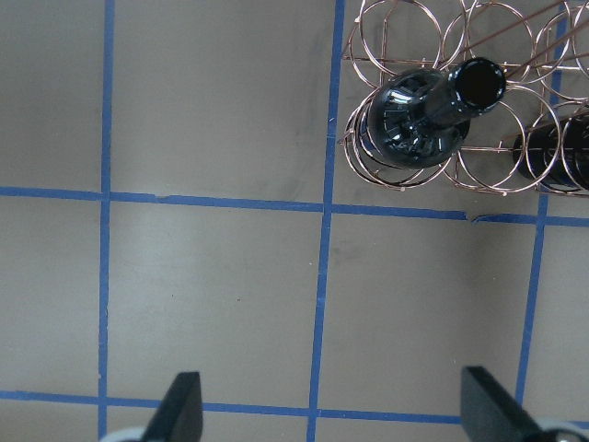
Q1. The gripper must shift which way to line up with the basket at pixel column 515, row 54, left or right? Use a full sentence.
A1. Relative to the end effector, the basket at pixel column 515, row 54 falls on the right.

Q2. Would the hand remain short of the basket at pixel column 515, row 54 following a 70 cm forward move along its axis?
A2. nope

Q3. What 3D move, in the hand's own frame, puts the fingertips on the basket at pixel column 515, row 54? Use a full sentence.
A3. Go 22.1 cm to the right, 20.8 cm up and 31.2 cm forward.

